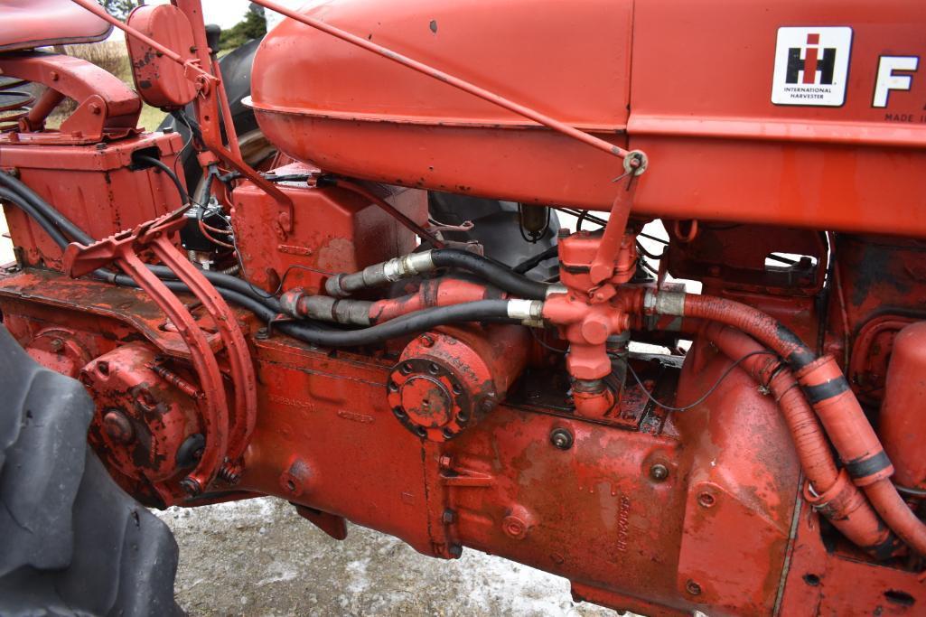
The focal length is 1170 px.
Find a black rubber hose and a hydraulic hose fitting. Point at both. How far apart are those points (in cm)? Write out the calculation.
Black rubber hose: at (383, 328), depth ≈ 148.8 cm
Hydraulic hose fitting: at (380, 274), depth ≈ 150.3 cm
Offset in the image plane ≈ 7.0 cm
Depth offset = 150.3 - 148.8 = 1.5 cm
Straight-line distance = √(offset in the image plane² + depth offset²) = √(7.0² + 1.5²) = 7.2 cm
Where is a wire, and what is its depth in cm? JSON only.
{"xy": [702, 396], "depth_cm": 145.0}
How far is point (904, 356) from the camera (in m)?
1.27
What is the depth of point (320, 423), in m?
1.63
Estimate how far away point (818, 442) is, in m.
1.30
